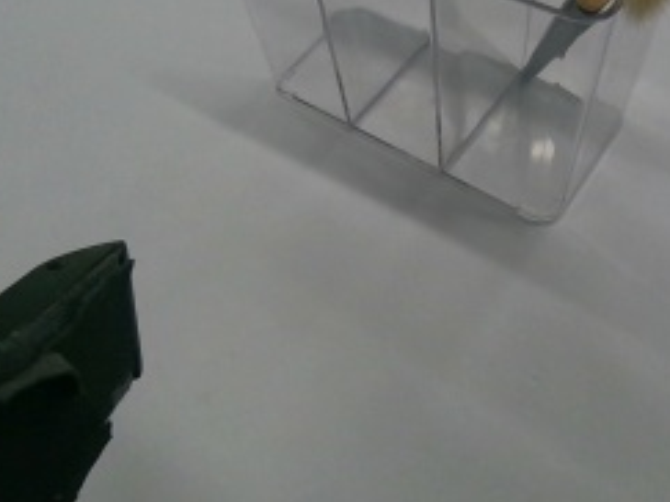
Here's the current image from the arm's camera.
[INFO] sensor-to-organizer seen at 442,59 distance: 16.0 cm
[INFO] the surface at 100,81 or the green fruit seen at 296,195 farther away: Not found
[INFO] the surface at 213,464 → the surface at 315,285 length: 6.3 cm
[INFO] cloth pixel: No cloth visible
